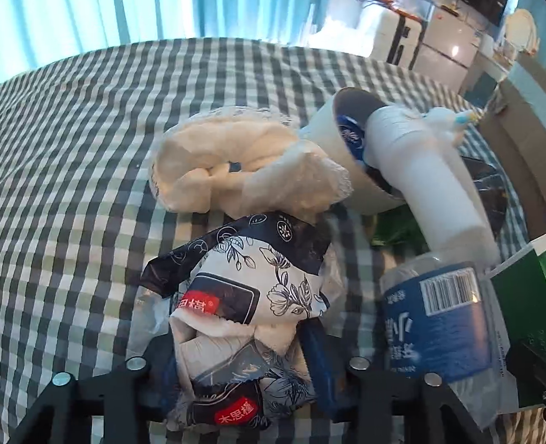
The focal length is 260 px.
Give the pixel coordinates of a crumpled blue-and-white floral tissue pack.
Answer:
(244,306)

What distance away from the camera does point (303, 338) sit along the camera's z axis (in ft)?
0.305

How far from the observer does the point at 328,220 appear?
0.159 meters

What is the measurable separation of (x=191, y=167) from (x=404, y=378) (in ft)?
0.415

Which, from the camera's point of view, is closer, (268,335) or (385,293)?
(268,335)

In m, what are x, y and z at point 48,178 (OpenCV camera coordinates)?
(-0.178, -0.042, 0.151)

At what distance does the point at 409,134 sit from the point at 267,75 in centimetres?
16.3

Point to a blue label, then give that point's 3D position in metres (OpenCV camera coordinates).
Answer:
(434, 323), at (0.069, 0.039, 0.088)

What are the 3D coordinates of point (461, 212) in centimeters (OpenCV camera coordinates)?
(8.8, -0.7, 9.8)

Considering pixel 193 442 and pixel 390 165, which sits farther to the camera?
pixel 390 165

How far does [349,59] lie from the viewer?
0.855 feet

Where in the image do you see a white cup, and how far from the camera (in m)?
(341, 145), 0.127 m

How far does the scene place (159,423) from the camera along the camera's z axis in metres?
0.089

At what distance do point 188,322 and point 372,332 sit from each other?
98mm

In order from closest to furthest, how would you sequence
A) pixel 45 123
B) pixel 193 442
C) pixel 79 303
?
1. pixel 193 442
2. pixel 79 303
3. pixel 45 123

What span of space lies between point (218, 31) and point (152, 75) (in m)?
1.835

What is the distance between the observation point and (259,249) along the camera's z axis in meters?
0.102

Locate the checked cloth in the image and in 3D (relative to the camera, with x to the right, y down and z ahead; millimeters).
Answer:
(45,195), at (-170, -26, 142)

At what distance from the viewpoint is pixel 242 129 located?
0.395 ft

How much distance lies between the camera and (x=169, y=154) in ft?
0.387

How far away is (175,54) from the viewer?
0.237 m
